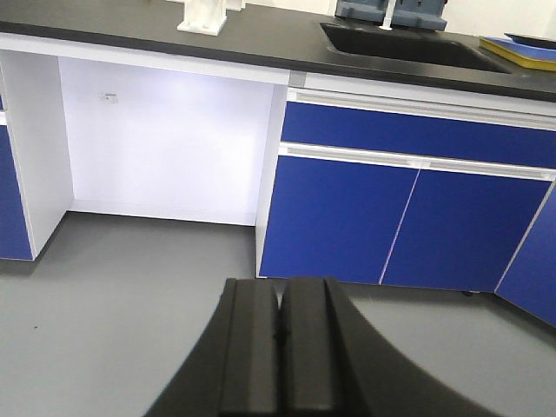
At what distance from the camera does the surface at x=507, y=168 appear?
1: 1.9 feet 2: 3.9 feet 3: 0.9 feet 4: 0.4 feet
2
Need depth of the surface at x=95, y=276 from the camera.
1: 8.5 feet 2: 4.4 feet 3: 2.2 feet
2
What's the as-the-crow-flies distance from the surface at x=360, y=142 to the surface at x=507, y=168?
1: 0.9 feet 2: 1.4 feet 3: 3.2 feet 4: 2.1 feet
2
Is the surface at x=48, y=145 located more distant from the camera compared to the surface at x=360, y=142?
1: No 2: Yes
2
